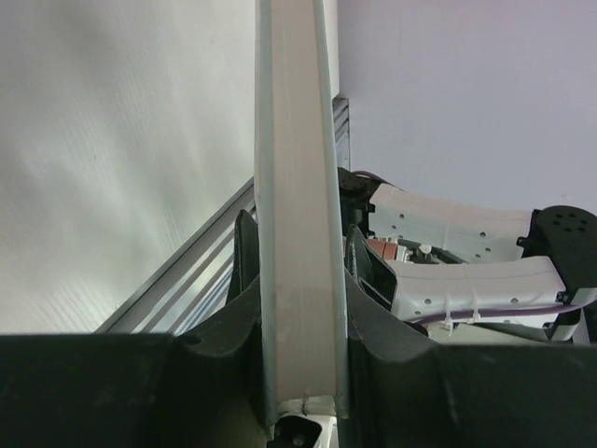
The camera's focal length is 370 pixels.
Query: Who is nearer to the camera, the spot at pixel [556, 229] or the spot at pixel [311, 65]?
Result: the spot at pixel [311, 65]
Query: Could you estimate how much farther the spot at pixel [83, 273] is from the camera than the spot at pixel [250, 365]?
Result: 8.0 in
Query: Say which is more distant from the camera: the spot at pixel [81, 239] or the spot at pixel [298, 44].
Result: the spot at pixel [81, 239]
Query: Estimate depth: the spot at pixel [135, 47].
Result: 11.2 in
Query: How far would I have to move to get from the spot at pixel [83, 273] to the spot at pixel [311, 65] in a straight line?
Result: 10.3 in
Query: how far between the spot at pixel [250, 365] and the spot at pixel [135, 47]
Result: 11.6 in
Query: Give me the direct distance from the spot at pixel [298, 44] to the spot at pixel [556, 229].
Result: 16.1 in
